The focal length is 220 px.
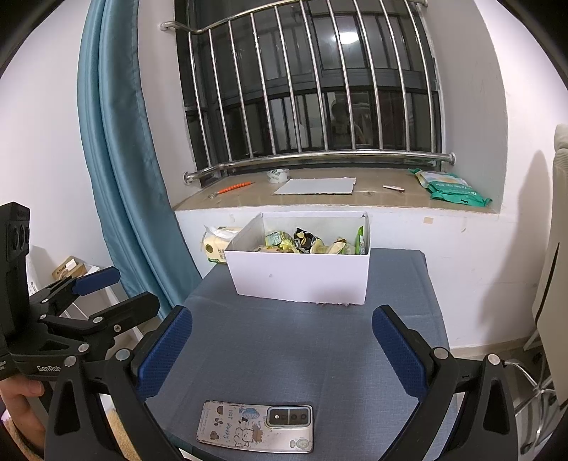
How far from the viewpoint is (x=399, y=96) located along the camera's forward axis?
70.4 centimetres

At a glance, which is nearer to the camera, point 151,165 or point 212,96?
point 151,165

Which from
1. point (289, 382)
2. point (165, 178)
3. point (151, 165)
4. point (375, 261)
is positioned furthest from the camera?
point (165, 178)

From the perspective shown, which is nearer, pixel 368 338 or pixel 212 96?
pixel 368 338

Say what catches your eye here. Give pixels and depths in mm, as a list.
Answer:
- snack packets (309,242): 525 mm

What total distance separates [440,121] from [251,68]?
954mm

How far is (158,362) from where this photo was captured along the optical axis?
2.72 inches

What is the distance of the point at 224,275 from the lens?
567 mm

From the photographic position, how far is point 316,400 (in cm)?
25.3

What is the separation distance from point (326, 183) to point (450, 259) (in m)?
0.509

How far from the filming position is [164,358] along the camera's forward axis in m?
0.074

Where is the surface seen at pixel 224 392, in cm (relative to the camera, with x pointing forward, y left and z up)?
(27.9, 8.9, -23.4)

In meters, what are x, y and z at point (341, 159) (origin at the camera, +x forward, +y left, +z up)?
(1.007, -0.304, 0.422)

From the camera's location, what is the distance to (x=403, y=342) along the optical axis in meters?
0.073

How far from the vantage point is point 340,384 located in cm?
27.0

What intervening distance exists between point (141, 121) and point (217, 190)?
1.539ft

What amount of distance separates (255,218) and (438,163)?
3.206 ft

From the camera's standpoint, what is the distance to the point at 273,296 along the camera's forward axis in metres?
0.458
